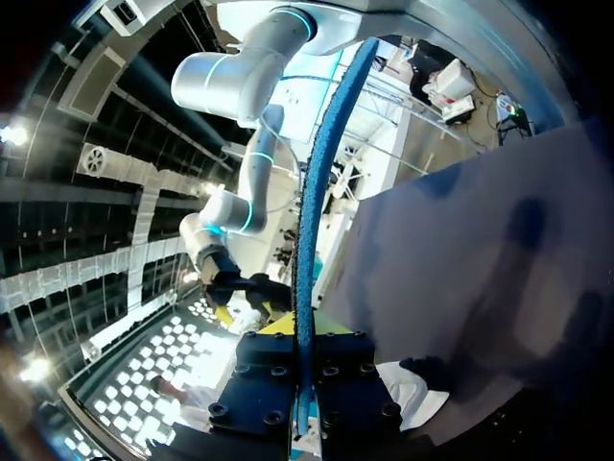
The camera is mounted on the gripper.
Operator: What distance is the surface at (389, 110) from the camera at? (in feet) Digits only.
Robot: 8.6
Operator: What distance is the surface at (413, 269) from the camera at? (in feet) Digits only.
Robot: 1.2
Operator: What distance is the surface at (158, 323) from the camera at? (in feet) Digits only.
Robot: 16.5
